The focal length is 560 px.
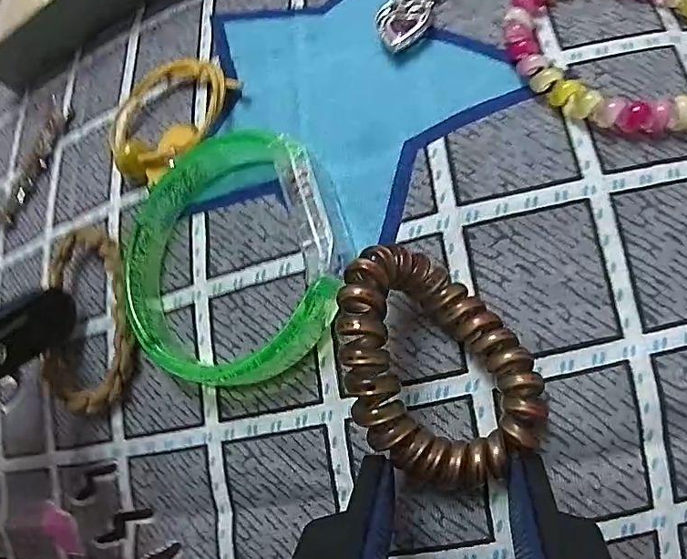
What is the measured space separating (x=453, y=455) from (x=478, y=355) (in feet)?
0.080

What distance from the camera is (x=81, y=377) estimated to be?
0.181 metres

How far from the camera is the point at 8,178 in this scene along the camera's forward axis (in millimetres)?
232

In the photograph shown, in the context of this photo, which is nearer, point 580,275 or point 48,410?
point 580,275

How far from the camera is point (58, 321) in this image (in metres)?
0.169

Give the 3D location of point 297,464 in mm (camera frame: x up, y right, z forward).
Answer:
(-48, -13, 143)

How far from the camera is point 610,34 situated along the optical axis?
141mm

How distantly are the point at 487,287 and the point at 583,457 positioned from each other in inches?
1.89

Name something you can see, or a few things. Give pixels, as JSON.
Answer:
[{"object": "brown coil hair tie", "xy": [444, 350]}]

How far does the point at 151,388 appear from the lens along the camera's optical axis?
168mm

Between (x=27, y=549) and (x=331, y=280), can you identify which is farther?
(x=27, y=549)

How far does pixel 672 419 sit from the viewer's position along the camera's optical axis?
111mm

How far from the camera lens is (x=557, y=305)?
0.421ft

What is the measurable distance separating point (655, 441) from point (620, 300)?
3.5 centimetres

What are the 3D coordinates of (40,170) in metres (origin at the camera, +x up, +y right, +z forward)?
(0.050, -0.136, 0.221)

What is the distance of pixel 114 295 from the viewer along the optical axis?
0.182 metres

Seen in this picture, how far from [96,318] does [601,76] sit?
0.587 feet

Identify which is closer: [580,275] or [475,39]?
[580,275]
